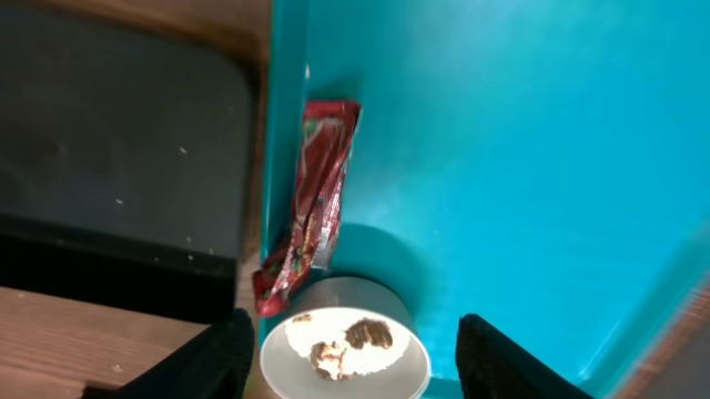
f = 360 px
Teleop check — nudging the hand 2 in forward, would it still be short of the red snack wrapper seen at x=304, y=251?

yes

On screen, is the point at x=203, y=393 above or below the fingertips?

The point at x=203, y=393 appears below the fingertips in the frame.

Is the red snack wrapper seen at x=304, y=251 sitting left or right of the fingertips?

Looks like left.

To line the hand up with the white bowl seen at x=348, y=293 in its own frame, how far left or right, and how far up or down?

Shift 0.4 cm left and 9.3 cm down.

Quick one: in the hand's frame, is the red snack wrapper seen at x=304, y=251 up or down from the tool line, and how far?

It's 4.9 cm down in the gripper's frame.

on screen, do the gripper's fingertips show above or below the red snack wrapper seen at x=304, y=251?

The gripper's fingertips appear below the red snack wrapper seen at x=304, y=251 in the frame.

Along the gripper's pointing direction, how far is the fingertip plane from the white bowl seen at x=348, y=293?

12.3 cm or so.

